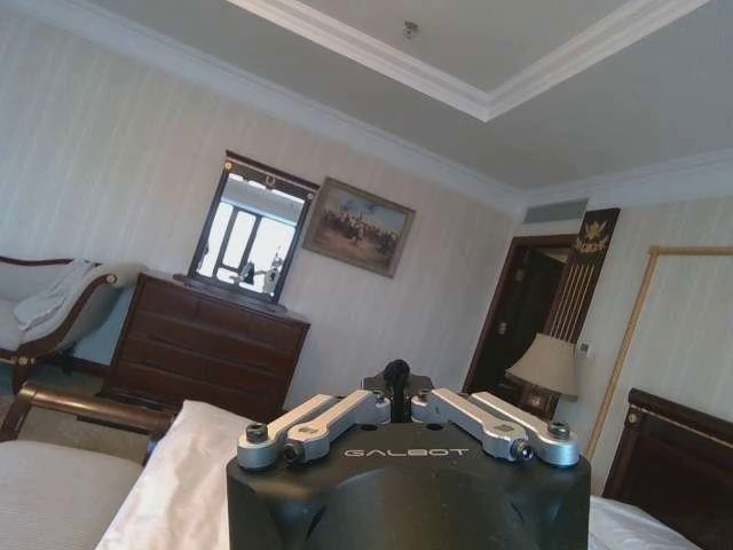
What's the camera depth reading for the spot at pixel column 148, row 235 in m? roughly 3.19 metres
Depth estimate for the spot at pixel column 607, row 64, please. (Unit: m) roughly 1.89 metres
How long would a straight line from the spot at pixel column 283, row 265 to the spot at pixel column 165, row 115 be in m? roughly 1.34 metres
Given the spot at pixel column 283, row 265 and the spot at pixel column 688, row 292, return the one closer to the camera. the spot at pixel column 688, row 292
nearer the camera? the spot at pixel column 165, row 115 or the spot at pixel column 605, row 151 the spot at pixel column 605, row 151
